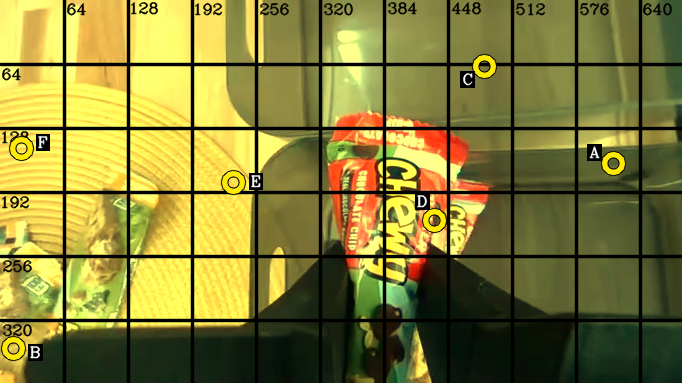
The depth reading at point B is 21.3 centimetres.
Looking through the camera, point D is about 9.2 centimetres away.
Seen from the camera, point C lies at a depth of 20.4 centimetres.
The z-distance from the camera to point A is 18.7 centimetres.
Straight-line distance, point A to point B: 37.0 centimetres.
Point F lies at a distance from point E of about 15.5 centimetres.
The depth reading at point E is 21.3 centimetres.
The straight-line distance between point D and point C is 15.2 centimetres.
